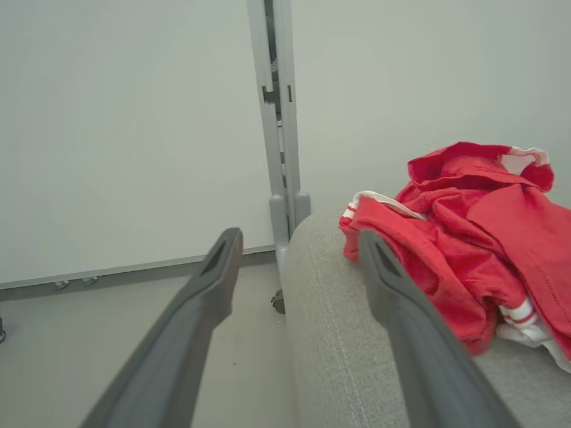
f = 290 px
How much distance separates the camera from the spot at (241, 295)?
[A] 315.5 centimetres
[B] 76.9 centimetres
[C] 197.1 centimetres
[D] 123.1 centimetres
[B] 76.9 centimetres
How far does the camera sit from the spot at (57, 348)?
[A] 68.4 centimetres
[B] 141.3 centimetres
[A] 68.4 centimetres
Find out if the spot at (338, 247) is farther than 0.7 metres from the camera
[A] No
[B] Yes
[A] No
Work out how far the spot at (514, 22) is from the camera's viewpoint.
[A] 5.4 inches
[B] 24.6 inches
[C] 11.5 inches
[B] 24.6 inches
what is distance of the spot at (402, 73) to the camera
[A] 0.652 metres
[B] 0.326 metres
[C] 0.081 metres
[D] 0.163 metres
[A] 0.652 metres
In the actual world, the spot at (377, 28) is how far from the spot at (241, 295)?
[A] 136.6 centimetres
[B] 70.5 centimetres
[B] 70.5 centimetres
